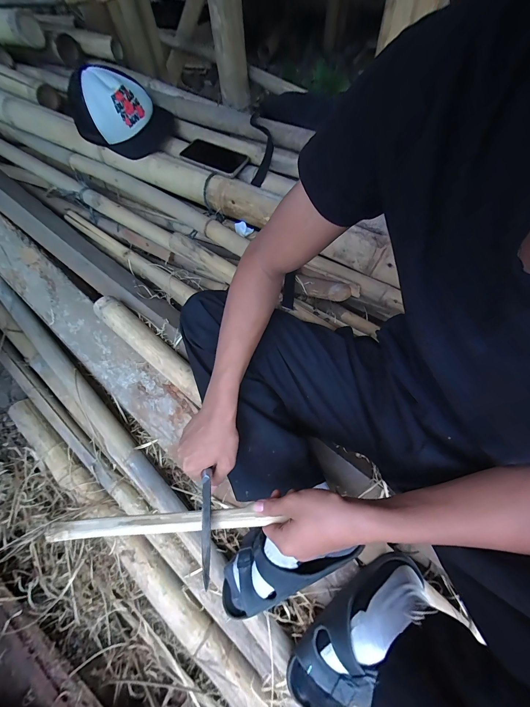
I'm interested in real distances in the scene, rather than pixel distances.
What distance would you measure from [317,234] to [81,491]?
765 millimetres

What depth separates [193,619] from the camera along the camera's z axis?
1.941 feet

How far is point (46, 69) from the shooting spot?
33.92 inches

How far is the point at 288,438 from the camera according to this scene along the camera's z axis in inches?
16.76

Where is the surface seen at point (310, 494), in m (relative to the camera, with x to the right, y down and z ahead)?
(0.049, 0.154, 0.308)

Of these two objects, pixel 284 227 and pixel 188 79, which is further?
pixel 188 79

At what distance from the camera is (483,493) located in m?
0.27

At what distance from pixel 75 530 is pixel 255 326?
0.37 meters

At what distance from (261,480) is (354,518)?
0.648 ft

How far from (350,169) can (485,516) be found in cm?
32.7

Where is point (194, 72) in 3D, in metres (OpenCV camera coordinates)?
(-0.379, -1.500, 1.510)

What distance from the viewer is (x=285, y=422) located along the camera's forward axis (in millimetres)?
442

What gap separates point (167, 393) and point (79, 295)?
310 mm

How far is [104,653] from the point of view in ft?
1.93

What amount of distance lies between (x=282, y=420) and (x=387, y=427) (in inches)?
5.96

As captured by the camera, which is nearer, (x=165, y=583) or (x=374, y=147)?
(x=374, y=147)

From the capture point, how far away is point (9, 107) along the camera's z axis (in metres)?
0.77

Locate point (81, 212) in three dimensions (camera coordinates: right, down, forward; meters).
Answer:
(-0.514, -0.395, 0.792)

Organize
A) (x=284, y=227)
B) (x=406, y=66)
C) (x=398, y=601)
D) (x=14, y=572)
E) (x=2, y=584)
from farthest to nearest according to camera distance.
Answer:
(x=14, y=572), (x=2, y=584), (x=398, y=601), (x=284, y=227), (x=406, y=66)

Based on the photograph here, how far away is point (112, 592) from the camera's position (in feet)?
2.09

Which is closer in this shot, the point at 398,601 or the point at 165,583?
the point at 398,601

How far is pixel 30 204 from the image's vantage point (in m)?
0.71

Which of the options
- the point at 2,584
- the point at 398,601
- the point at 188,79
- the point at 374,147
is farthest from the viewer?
the point at 188,79
